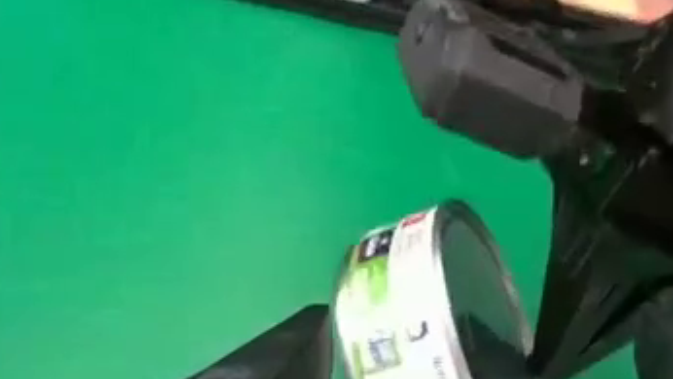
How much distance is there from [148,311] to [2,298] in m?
0.051

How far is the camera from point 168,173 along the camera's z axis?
29.2 cm

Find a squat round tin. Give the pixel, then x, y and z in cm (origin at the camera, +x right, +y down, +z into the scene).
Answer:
(436, 354), at (2.4, 3.9, 14.6)

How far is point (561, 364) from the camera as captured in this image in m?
0.188

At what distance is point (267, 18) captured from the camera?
399 mm

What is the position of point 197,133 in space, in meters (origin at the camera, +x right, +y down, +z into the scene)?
(-0.065, -0.027, 0.314)

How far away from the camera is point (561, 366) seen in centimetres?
18.9

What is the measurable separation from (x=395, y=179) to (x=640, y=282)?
0.148 m

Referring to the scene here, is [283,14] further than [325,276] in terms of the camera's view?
Yes

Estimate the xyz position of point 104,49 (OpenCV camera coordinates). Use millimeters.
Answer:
(-123, -74, 359)

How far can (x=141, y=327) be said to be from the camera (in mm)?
232

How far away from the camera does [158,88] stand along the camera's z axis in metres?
0.338

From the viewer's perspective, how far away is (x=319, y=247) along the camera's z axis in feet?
0.878

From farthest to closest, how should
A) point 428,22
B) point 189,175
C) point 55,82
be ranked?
point 55,82, point 189,175, point 428,22

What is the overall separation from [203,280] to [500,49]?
0.161 meters

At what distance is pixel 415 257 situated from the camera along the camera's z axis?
6.21 inches

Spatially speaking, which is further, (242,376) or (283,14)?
(283,14)

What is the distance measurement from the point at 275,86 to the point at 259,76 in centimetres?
1.1
